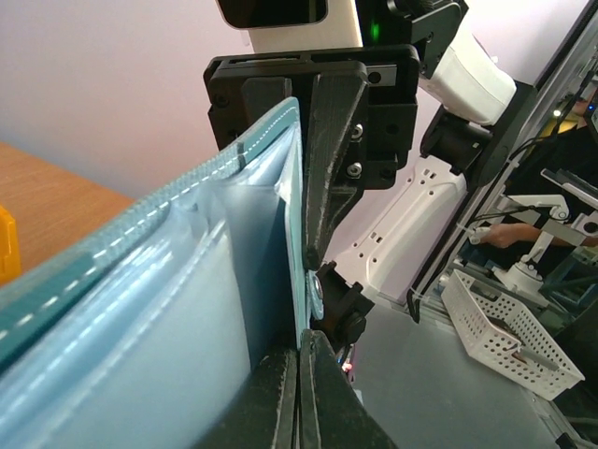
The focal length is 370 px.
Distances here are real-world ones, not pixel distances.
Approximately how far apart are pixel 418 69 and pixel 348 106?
0.045 meters

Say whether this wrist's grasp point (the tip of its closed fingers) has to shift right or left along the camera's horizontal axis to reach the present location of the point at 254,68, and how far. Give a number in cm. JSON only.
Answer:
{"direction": "left", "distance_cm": 1.9}

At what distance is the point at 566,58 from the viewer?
0.624m

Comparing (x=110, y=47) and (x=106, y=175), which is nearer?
(x=110, y=47)

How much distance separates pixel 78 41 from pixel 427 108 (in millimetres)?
654

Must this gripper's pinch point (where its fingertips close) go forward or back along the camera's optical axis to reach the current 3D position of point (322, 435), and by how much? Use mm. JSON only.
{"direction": "back", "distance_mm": 43}

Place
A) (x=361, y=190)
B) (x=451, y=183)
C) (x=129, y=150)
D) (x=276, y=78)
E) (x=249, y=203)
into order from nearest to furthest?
(x=249, y=203), (x=276, y=78), (x=361, y=190), (x=451, y=183), (x=129, y=150)

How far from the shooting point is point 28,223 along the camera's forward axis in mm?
537

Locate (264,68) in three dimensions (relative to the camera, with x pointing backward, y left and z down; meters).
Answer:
(-0.162, 0.014, -0.068)

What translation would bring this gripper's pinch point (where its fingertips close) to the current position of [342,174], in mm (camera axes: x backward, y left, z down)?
(-80, -22, -56)

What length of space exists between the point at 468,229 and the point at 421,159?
0.353m

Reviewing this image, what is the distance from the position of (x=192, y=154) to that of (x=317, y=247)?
26.02 inches

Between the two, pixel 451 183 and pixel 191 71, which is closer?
pixel 451 183

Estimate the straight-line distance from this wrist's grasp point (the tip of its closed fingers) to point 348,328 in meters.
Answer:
0.370

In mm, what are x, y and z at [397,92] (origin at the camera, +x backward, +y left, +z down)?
(-173, -48, -62)

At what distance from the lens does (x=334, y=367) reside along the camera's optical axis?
0.073 metres

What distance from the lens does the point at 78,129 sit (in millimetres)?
726

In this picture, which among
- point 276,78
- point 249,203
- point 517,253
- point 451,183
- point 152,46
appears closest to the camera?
point 249,203

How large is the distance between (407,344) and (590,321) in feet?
4.146

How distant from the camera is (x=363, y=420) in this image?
0.182 ft

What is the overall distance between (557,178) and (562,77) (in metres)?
0.185

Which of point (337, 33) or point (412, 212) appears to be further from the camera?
point (412, 212)

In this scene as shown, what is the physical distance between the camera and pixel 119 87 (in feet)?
2.287

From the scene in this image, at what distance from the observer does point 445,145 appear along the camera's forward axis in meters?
0.452

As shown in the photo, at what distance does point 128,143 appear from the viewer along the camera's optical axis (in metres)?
0.730

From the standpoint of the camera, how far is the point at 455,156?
17.50 inches

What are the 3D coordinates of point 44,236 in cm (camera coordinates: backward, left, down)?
(-52.8, 36.7, 2.1)
